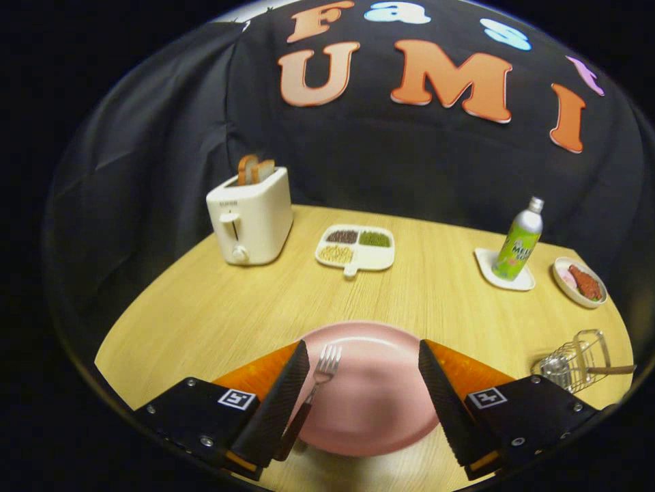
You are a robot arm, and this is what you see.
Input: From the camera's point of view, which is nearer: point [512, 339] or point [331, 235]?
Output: Point [512, 339]
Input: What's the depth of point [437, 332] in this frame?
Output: Approx. 27.4 centimetres
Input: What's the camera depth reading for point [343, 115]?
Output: Approx. 57.8 centimetres
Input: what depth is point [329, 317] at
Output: Approx. 32.2 centimetres
